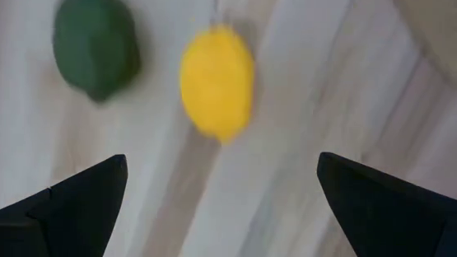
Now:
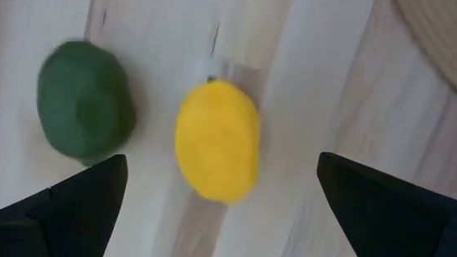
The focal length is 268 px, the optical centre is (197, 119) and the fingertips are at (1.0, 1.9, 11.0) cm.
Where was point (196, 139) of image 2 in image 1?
[198, 81]
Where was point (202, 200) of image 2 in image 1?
[198, 136]
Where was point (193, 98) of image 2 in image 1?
[196, 45]
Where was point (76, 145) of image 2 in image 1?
[88, 78]
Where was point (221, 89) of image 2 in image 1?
[223, 41]
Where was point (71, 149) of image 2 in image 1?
[82, 81]
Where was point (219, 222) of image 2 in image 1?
[212, 159]
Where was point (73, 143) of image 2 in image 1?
[85, 76]
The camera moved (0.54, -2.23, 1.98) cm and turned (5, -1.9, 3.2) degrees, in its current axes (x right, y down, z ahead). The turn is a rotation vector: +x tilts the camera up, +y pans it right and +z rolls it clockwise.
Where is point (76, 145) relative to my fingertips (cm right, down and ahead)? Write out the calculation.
Same point in image 1: (88, 78)
Lens distortion: small
Without the rotation = (88, 78) rotated by (-5, 1.9, -3.2) degrees = (98, 108)
Shift in y = 108 - 145 = -37 px
Pixels from centre = 108 - 119 = -11 px
Depth = (focal length * move down - pixels from centre * move ahead) / shift = (268 * (-2.23) - (-11) * 1.98) / (-37) = (-597.64 - (-21.78)) / (-37) = -575.86 / (-37) = 15.6 cm
Right of the camera = (x - centre x) * depth / focal length = (76 - 197) * 15.6 / 268 = -7.0 cm
Down from the camera = (y - centre y) * depth / focal length = (145 - 119) * 15.6 / 268 = 1.5 cm
Offset = (right, down, depth) - fingertips = (-7.0, 1.5, 15.6) - (1.0, 1.9, 11.0) = (-8.0, -0.4, 4.6) cm
Between the fingers? no
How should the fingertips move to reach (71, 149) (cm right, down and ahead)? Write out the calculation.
Same point in image 1: (82, 81)
Lens distortion: small
Without the rotation = (82, 81) rotated by (-5, 1.9, -3.2) degrees = (92, 111)
Shift in y = 111 - 149 = -38 px
Pixels from centre = 111 - 119 = -8 px
Depth = (focal length * move down - pixels from centre * move ahead) / shift = (268 * (-2.23) - (-8) * 1.98) / (-38) = (-597.64 - (-15.84)) / (-38) = -581.8 / (-38) = 15.3 cm
Right of the camera = (x - centre x) * depth / focal length = (71 - 197) * 15.3 / 268 = -7.2 cm
Down from the camera = (y - centre y) * depth / focal length = (149 - 119) * 15.3 / 268 = 1.7 cm
Offset = (right, down, depth) - fingertips = (-7.2, 1.7, 15.3) - (1.0, 1.9, 11.0) = (-8.2, -0.2, 4.3) cm
Between the fingers? no
